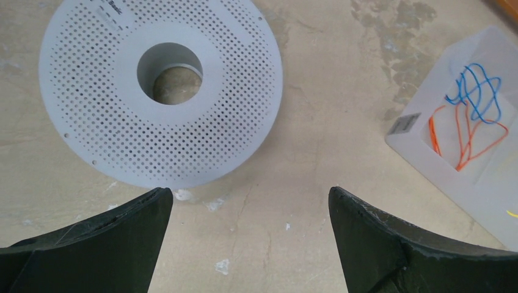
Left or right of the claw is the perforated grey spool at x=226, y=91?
Left
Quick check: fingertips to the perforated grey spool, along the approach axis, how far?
11.1 cm
